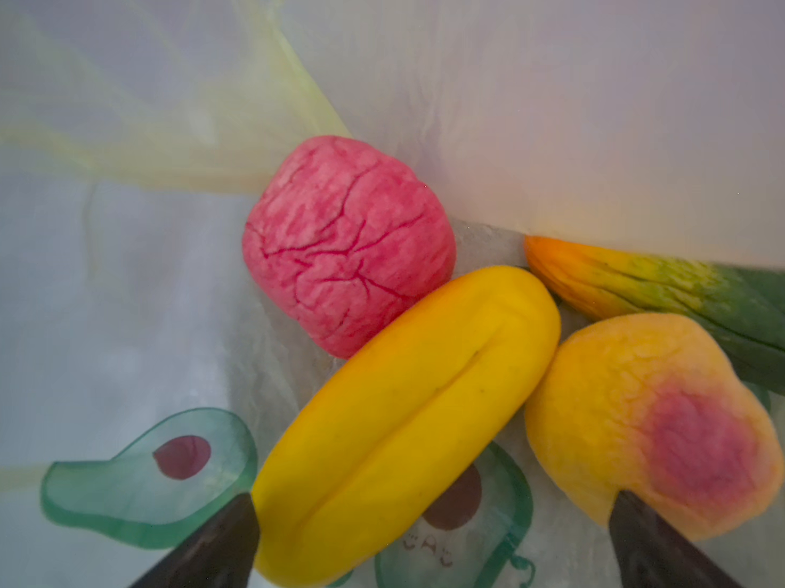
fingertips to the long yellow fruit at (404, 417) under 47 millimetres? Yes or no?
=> yes
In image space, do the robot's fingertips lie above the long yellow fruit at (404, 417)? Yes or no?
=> no
